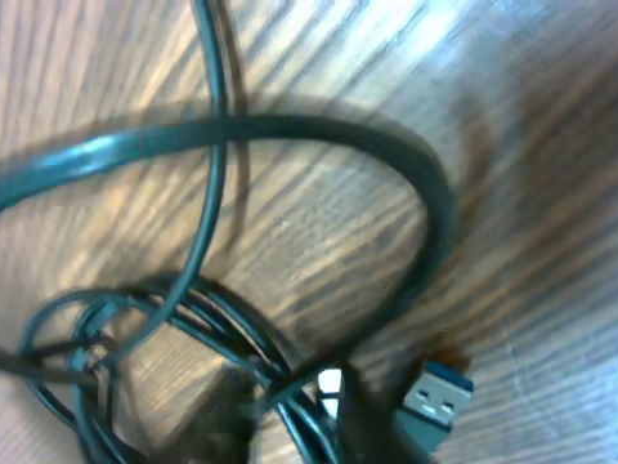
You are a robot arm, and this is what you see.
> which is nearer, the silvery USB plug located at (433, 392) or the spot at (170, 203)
That's the silvery USB plug located at (433, 392).
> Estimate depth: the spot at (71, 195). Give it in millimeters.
Depth: 147 millimeters.
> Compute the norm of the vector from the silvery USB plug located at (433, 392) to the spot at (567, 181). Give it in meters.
Close to 0.054 meters.
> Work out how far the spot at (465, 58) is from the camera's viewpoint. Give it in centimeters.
7.7 centimeters or so.
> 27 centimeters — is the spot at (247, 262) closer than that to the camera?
Yes
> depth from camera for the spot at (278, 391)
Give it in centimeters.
That's 12.2 centimeters.
